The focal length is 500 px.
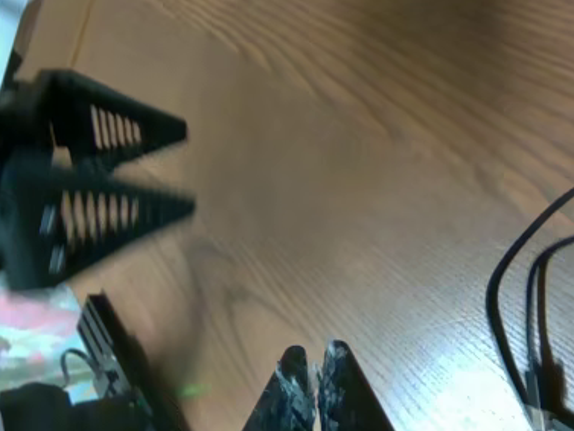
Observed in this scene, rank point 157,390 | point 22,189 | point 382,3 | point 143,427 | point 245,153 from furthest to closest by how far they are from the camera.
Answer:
point 157,390 > point 143,427 > point 245,153 > point 382,3 > point 22,189

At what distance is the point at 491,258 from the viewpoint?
1.034 ft

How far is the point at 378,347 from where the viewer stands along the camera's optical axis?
37.1cm

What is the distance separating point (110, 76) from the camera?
0.757 meters

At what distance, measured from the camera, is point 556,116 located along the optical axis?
0.964ft

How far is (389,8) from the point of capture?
15.46 inches

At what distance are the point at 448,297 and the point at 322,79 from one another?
0.722 feet

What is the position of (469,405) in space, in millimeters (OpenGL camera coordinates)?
(119, -124, -317)

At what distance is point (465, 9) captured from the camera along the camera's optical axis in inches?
13.54

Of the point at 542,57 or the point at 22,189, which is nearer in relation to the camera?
the point at 22,189

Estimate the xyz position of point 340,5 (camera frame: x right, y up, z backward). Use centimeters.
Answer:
(4.7, 18.4, -43.0)

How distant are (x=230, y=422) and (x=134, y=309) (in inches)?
8.88

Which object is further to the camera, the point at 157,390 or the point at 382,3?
the point at 157,390

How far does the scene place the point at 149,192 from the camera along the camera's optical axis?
22.3 centimetres

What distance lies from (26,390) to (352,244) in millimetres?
363

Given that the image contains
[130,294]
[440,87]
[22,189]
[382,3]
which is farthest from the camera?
[130,294]

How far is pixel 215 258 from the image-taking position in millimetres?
527

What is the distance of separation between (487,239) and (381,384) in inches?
5.31

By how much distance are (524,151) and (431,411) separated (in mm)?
185

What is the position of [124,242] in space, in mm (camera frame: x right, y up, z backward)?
(-75, -13, -231)

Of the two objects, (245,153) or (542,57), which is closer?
(542,57)

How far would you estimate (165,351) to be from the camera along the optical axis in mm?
581

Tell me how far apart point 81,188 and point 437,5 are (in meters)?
0.287
